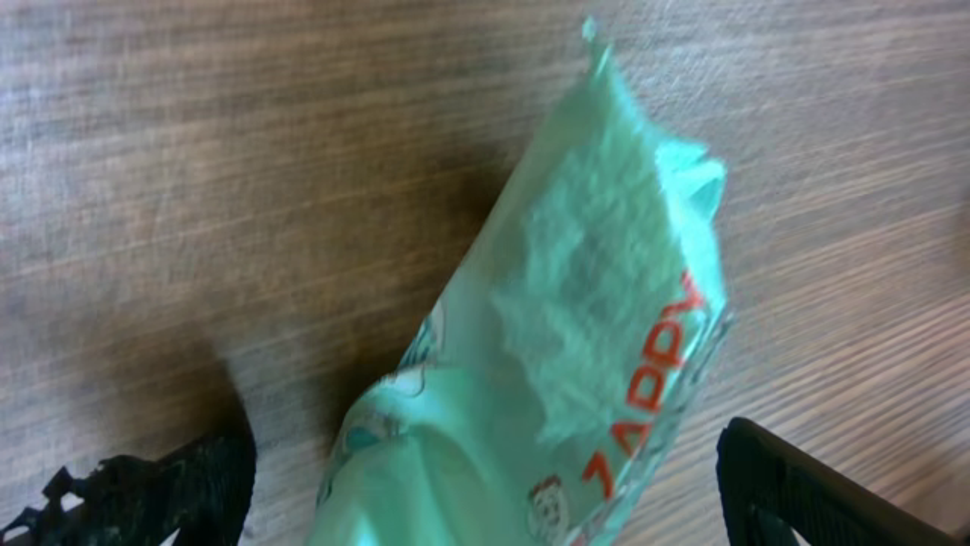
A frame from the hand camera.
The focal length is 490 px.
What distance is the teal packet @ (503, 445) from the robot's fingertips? 1.9 centimetres.
